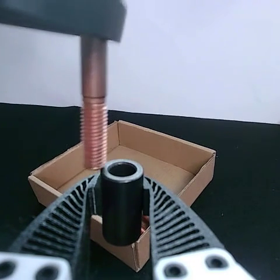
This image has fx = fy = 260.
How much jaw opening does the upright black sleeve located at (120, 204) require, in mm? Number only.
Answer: 19
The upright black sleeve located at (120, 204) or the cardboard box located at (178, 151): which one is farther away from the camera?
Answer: cardboard box
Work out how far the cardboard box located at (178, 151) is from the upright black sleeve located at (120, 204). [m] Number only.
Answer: 0.282
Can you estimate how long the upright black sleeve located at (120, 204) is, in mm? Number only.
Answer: 42
